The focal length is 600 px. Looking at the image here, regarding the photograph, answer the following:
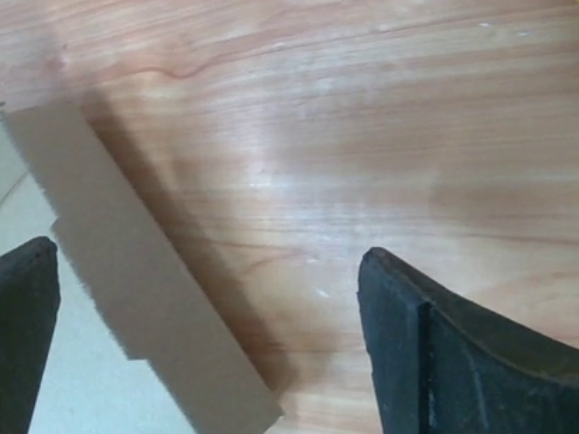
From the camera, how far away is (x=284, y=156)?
185 mm

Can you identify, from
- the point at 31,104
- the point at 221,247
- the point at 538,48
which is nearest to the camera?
the point at 538,48

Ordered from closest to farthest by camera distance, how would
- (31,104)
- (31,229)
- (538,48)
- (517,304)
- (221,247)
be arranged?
(538,48)
(517,304)
(221,247)
(31,104)
(31,229)

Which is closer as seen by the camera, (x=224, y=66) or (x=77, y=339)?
(x=224, y=66)

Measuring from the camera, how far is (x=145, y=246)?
0.651ft

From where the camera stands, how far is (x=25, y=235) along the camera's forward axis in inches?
10.01

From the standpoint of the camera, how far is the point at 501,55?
149 mm

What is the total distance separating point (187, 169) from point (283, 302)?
55 mm

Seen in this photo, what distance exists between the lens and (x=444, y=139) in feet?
0.529

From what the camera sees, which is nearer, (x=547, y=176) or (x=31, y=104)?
(x=547, y=176)

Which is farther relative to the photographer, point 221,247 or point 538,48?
point 221,247

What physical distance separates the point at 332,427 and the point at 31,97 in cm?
16.7

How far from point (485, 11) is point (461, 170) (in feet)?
0.131

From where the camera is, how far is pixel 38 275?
0.129 meters

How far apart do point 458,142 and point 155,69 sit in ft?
0.331

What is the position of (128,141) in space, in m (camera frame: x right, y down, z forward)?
(-0.058, -0.027, 0.212)

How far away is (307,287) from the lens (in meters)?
0.196

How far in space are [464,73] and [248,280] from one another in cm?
9.7

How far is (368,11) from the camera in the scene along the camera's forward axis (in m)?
0.159

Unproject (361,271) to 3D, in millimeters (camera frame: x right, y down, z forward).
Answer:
(17, 13, 145)

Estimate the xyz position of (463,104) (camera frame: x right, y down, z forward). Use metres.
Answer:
(0.044, -0.029, 0.156)

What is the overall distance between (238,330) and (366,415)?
50 millimetres

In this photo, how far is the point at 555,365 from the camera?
0.255 ft
